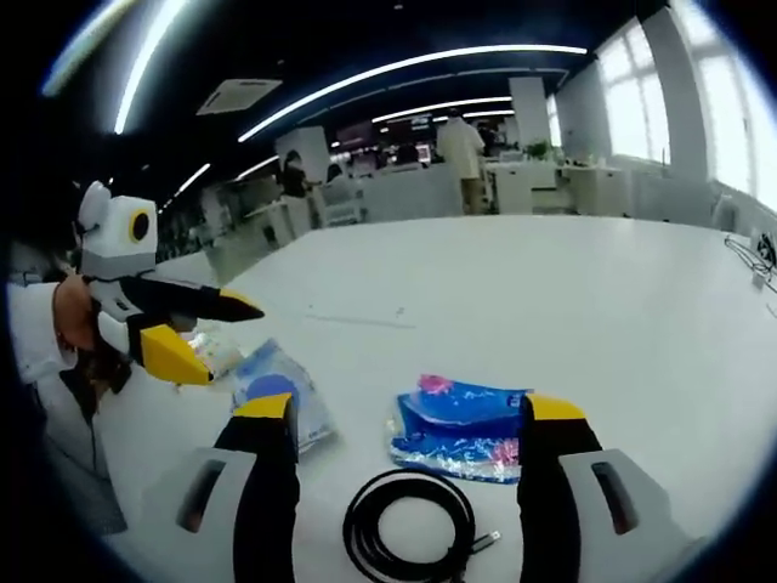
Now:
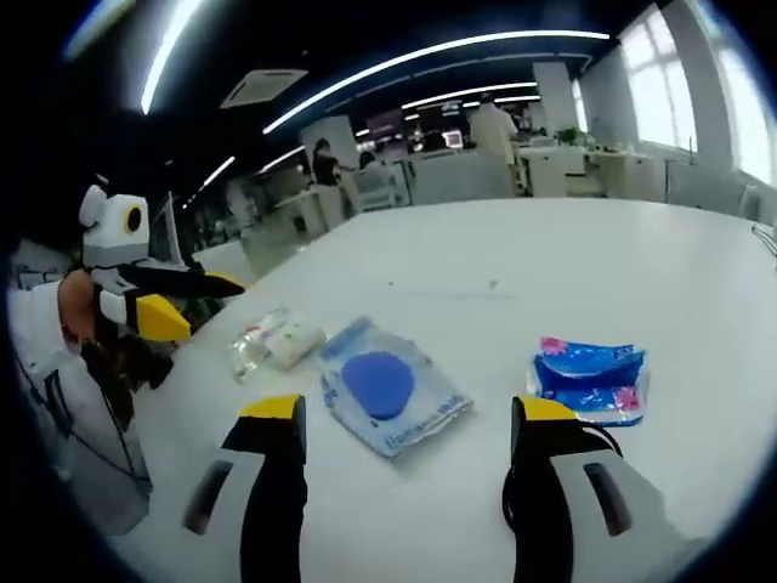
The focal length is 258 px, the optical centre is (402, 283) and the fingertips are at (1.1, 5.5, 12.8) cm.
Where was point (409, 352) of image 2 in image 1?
[300, 378]
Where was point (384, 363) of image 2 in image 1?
[280, 386]
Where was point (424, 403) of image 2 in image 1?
[303, 427]
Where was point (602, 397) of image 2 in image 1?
[475, 449]
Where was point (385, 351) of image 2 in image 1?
[283, 375]
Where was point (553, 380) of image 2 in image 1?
[421, 423]
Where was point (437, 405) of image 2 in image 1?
[310, 430]
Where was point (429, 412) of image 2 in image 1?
[302, 435]
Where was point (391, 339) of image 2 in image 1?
[290, 363]
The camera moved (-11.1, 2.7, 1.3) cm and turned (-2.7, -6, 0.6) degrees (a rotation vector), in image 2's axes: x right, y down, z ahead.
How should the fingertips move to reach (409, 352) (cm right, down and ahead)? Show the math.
Same point in image 1: (300, 378)
Lens distortion: too large to triangulate
Depth ≈ 31.3 cm
Right of the camera ≈ 0.9 cm
Down from the camera ≈ 8.7 cm
From the fingertips = (right, down, depth) - fingertips = (0.9, 8.7, 31.3) - (1.1, 5.5, 12.8) = (-0.2, 3.2, 18.5) cm
If I closed now, would that point be between the fingertips? no
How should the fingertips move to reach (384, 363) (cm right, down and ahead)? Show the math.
Same point in image 1: (280, 386)
Lens distortion: too large to triangulate
Depth ≈ 31.0 cm
Right of the camera ≈ -2.3 cm
Down from the camera ≈ 10.0 cm
From the fingertips = (right, down, depth) - fingertips = (-2.3, 10.0, 31.0) - (1.1, 5.5, 12.8) = (-3.4, 4.5, 18.2) cm
If I closed now, would that point be between the fingertips? no
